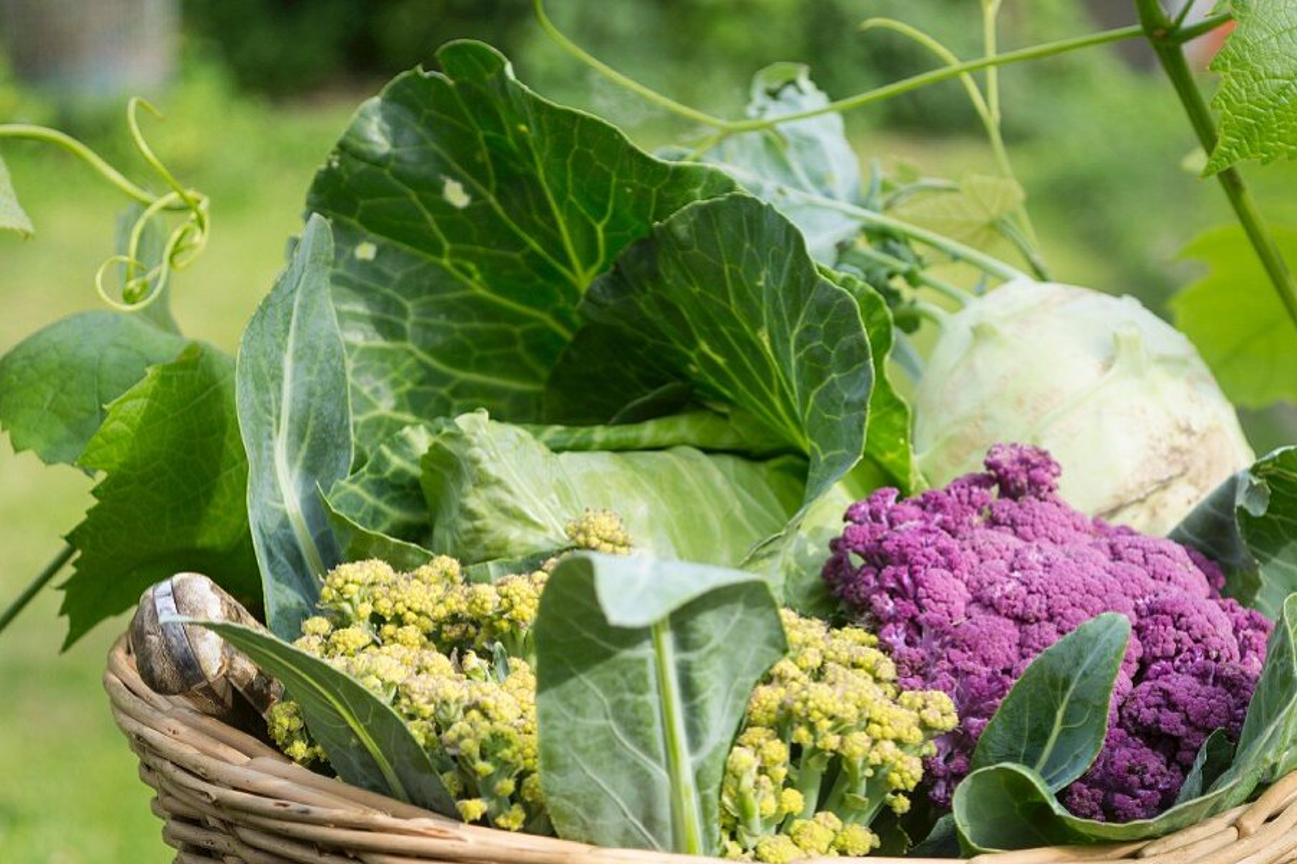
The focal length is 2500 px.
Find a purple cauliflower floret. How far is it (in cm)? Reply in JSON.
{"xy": [1034, 594], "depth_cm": 85.5}
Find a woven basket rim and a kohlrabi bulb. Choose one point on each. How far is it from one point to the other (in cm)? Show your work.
Woven basket rim: pixel (485, 846), depth ≈ 71.0 cm
Kohlrabi bulb: pixel (1078, 401), depth ≈ 98.4 cm
Difference across the image ≈ 24.4 cm
Depth difference = 98.4 - 71.0 = 27.4 cm
Total distance = sqrt(difference across the image^2 + depth difference^2) = sqrt(24.4^2 + 27.4^2) = 36.7 cm
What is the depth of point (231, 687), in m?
0.832
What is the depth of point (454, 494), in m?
0.905
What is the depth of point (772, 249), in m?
0.888
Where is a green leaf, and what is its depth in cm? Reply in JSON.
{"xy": [1276, 735], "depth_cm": 77.0}
